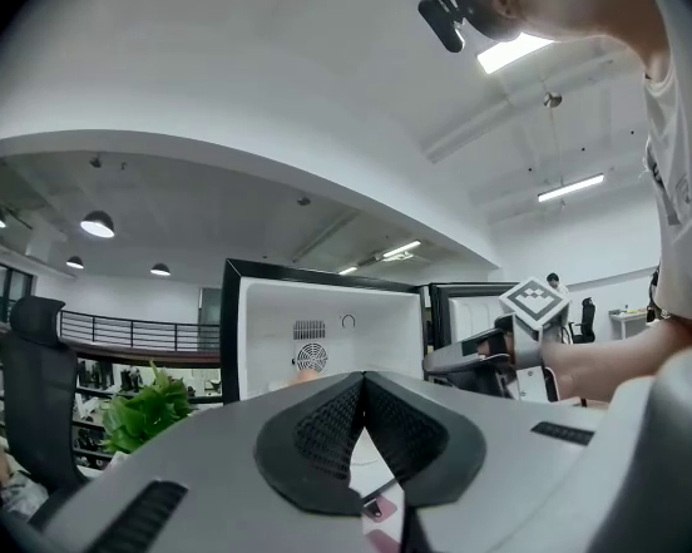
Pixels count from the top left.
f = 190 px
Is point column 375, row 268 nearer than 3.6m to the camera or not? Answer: No.
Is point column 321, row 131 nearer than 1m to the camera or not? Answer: No.
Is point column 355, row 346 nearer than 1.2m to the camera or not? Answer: Yes.
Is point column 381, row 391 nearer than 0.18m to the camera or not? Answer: Yes.
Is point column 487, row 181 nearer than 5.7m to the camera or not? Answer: Yes.
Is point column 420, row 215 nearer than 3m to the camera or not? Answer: Yes.
